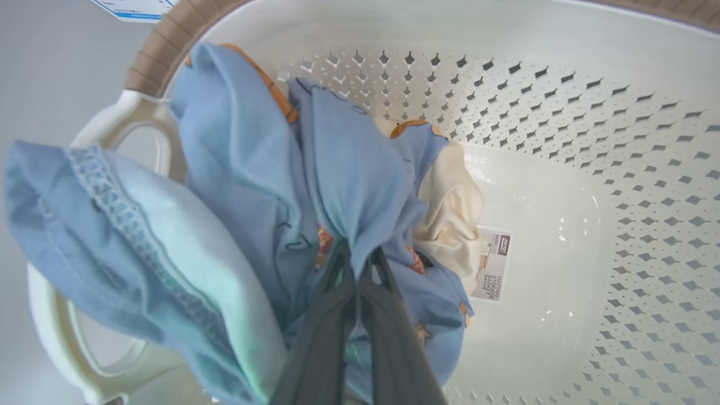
Depth of the clothes near x=248, y=183 from the viewer?
roughly 9.2 cm
Depth of the cream basket near x=584, y=104 from the viewer?
roughly 14.1 cm
Depth of pixel x=593, y=337 from the viewer?
roughly 19.5 cm
Depth of pixel x=252, y=3 from the viewer?
roughly 10.1 cm
Depth of pixel x=581, y=74 from the viewer?
roughly 12.2 cm
Depth of pixel x=492, y=257 from the viewer?
roughly 21.2 cm
